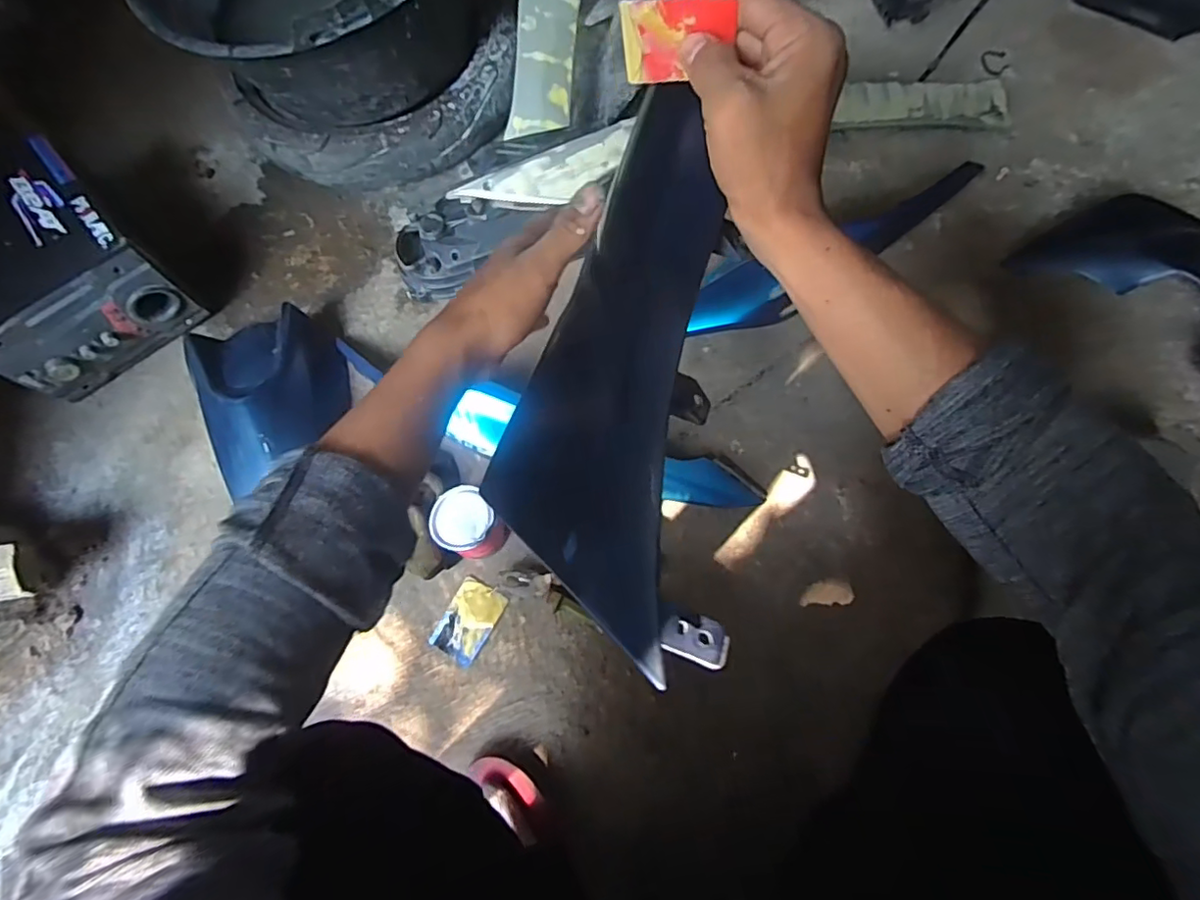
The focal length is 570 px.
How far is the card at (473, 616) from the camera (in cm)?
66.8
